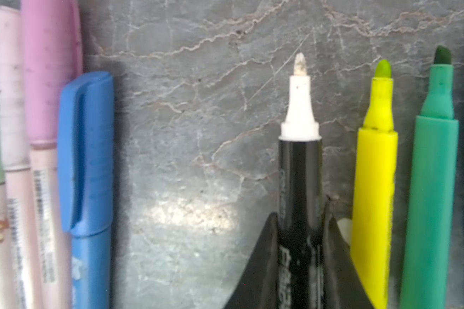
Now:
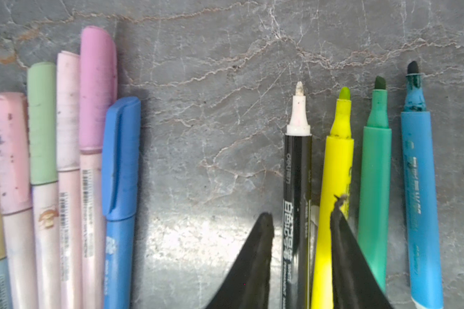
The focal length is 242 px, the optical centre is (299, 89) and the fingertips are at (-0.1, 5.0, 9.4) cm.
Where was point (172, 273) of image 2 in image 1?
[161, 298]
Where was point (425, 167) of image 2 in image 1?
out of view
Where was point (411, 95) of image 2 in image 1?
out of view
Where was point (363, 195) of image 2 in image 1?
[414, 207]
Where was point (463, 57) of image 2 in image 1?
out of view
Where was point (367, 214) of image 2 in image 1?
[418, 232]
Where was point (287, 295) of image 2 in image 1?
out of view
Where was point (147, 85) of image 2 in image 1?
[122, 57]
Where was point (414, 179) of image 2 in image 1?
out of view
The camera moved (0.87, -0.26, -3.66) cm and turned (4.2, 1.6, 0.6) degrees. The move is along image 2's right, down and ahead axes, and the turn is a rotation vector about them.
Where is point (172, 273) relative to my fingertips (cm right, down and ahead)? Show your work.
Match in image 1: (161, 298)
Lens distortion: small
With the camera's turn undone = (161, 298) rotated by (-4.2, -1.6, -0.6) degrees = (144, 337)
Shift in y = 337 - 273 = 64 px
Pixels from centre = 337 - 89 = 248 px
Depth = (focal length * move down - pixels from centre * move ahead) / shift = (242 * (-0.26) - 248 * (-3.66)) / 64 = (-62.92 - (-907.68)) / 64 = 844.76 / 64 = 13.2 cm
Right of the camera ~ -7.0 cm
Down from the camera ~ 9.4 cm
From the fingertips = (right, down, depth) - fingertips = (-7.0, 9.4, 13.2) - (-0.1, 5.0, 9.4) = (-6.9, 4.4, 3.8) cm
Between the fingers? no
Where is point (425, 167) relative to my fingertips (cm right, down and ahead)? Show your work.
Match in image 1: out of view, so can't triangulate
Estimated depth ~ 12.5 cm
Right of the camera ~ 6.5 cm
Down from the camera ~ 3.8 cm
From the fingertips = (right, down, depth) - fingertips = (6.5, 3.8, 12.5) - (-0.1, 5.0, 9.4) = (6.6, -1.2, 3.1) cm
Between the fingers? no
